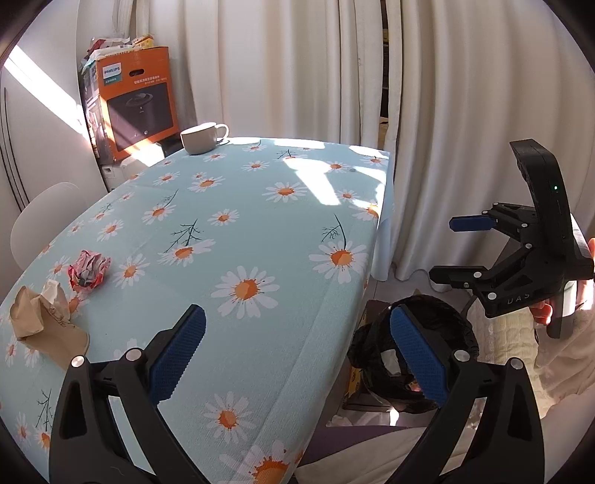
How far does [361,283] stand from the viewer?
20.6 centimetres

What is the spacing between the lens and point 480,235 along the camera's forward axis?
79.6 cm

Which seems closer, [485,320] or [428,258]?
[485,320]

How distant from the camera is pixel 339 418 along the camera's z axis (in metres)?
0.621

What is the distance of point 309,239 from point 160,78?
121.8cm

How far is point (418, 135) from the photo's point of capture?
67.7 centimetres

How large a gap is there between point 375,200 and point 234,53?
0.933m

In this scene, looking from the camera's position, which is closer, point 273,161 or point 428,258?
point 273,161

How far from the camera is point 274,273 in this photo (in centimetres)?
21.8

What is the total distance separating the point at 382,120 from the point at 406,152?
0.515 feet

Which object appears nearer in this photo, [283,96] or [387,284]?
[283,96]

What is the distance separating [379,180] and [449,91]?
570mm

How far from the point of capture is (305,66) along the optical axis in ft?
2.303

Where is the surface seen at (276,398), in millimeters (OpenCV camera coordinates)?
(-14, 105, 128)

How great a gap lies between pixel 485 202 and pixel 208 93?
135.1cm

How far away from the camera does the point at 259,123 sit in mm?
922

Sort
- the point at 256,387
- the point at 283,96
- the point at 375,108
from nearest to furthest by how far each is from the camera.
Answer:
the point at 256,387, the point at 375,108, the point at 283,96

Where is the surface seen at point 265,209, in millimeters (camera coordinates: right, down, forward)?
(-42, -43, 305)

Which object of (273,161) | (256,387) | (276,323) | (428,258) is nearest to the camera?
(256,387)

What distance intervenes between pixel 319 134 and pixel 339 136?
118 millimetres

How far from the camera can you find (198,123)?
1045 mm

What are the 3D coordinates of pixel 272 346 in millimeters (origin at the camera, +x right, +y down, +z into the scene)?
(-19, 79, 160)

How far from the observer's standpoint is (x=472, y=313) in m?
0.669
